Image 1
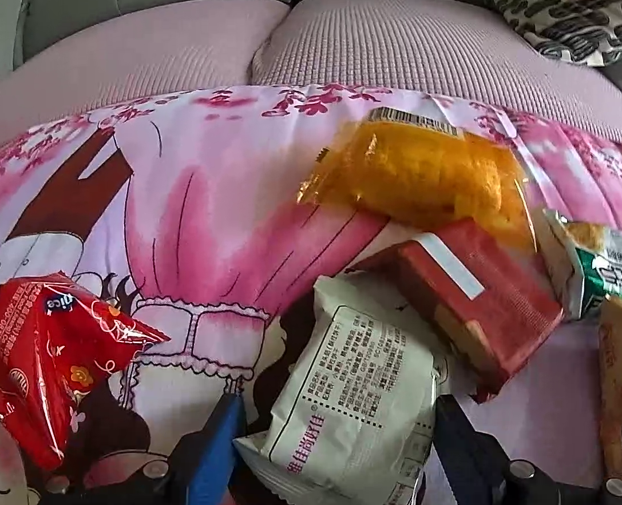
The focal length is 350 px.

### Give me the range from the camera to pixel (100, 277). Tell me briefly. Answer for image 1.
I'd say 14.3 cm.

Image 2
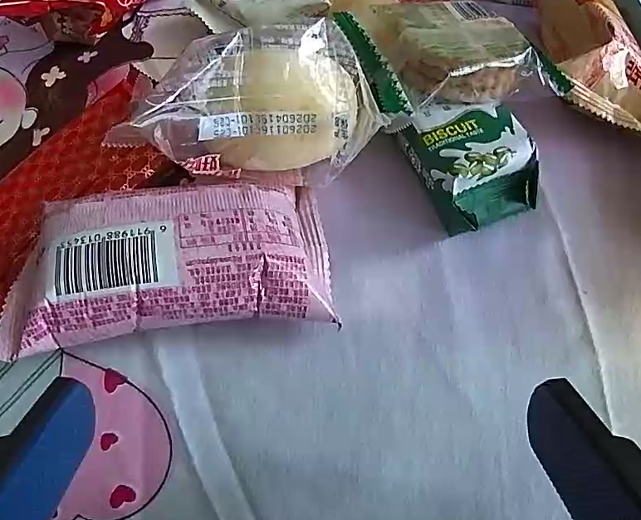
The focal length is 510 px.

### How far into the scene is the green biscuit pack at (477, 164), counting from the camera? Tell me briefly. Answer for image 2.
About 16.6 cm.

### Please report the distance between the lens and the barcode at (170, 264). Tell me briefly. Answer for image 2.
That's 14.0 cm.

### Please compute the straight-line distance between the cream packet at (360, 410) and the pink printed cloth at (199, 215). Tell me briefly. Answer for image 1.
I'd say 11.8 cm.

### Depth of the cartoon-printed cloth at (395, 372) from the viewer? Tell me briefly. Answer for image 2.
Looks like 15.9 cm.

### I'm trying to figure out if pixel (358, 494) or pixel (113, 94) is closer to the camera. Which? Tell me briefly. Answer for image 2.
Pixel (358, 494), by the look of it.

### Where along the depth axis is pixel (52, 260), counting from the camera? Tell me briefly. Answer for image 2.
13.7 cm, roughly.

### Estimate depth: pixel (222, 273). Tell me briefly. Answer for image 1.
I'd estimate 14.8 cm.

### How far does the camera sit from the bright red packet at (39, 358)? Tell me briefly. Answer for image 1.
It's about 8.1 cm away.

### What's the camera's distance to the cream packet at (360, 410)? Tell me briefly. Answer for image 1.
Roughly 9.9 cm.

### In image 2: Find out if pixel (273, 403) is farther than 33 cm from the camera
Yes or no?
No.

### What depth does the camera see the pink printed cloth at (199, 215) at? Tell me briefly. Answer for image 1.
Estimated at 16.6 cm.

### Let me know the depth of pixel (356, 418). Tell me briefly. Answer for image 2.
The depth is 15.2 cm.

